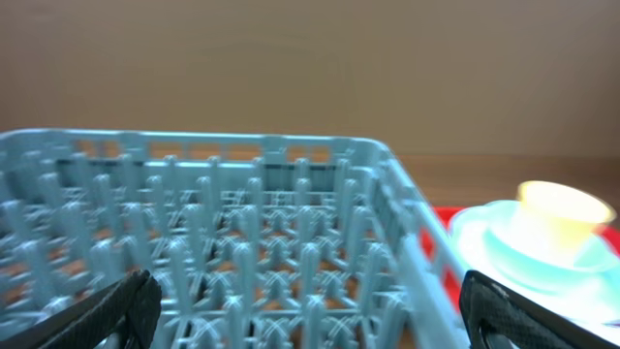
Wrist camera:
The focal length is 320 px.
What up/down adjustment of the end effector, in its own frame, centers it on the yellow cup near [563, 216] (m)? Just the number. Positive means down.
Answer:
0.097
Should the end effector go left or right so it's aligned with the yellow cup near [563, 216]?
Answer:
right
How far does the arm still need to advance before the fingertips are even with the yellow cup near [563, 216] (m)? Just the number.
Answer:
0.183
